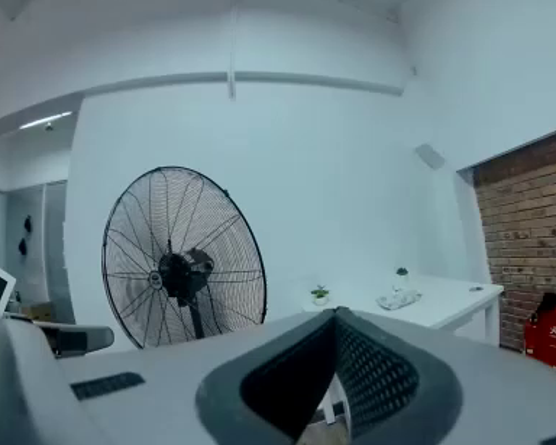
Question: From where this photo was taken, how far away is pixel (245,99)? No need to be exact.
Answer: 117 cm or so.

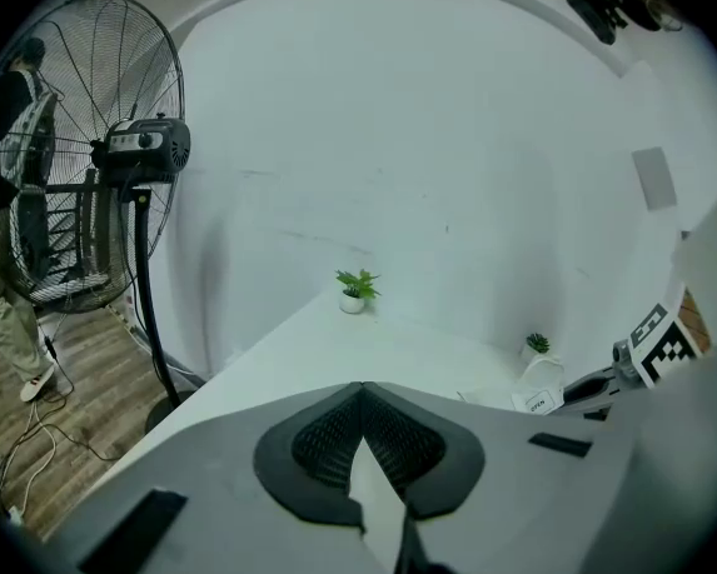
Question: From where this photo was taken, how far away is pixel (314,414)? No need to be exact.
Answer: 7 cm or so.

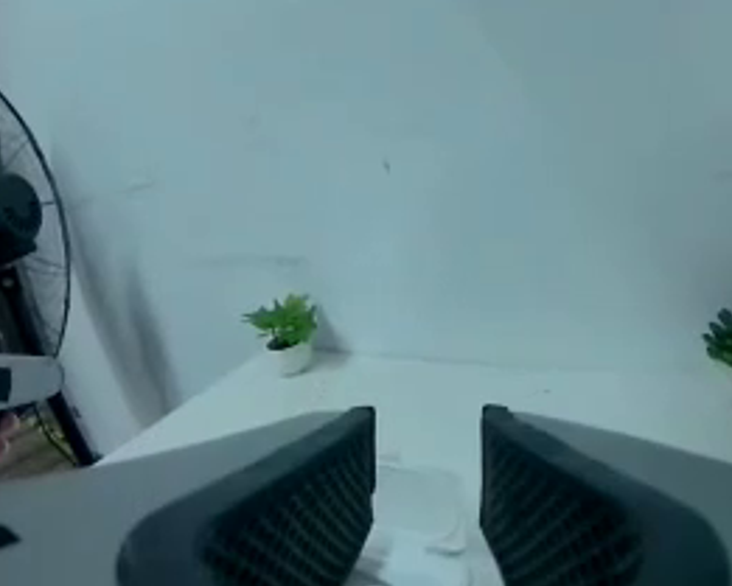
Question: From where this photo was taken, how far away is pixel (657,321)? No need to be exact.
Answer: 37 cm or so.

